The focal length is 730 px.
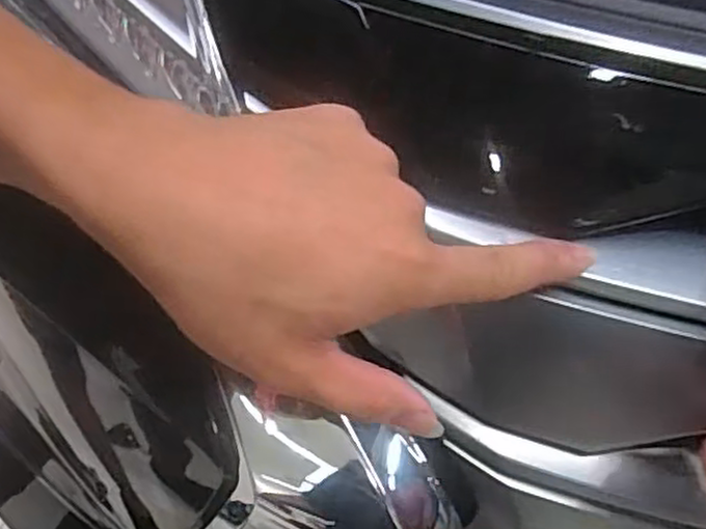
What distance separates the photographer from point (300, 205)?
0.238 metres

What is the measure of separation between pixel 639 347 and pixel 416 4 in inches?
7.24

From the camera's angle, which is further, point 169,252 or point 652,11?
point 652,11

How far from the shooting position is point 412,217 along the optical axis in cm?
24.8

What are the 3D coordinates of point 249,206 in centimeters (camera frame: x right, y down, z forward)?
(-3.3, -1.8, 23.4)

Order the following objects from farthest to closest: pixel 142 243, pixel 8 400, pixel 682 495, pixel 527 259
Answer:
pixel 8 400 → pixel 682 495 → pixel 527 259 → pixel 142 243

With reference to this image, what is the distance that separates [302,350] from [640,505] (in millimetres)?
178

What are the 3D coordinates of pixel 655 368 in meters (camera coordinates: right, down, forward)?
(0.138, 0.048, 0.345)

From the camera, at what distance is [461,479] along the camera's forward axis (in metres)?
0.341

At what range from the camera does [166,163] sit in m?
0.231

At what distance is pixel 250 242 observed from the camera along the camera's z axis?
232mm

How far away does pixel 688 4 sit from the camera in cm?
30.5

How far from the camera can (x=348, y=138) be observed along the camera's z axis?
25.6cm

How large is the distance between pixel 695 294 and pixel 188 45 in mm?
248

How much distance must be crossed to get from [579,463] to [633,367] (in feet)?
0.182

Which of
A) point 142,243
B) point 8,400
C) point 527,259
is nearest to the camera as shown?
point 142,243

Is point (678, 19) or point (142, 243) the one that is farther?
point (678, 19)

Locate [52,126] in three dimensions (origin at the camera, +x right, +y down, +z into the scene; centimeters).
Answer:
(-10.1, -4.6, 24.1)

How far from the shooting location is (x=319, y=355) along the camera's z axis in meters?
0.248

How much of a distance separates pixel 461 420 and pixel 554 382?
0.062m

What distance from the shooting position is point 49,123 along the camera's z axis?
0.794 feet

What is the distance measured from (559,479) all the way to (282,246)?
176 mm
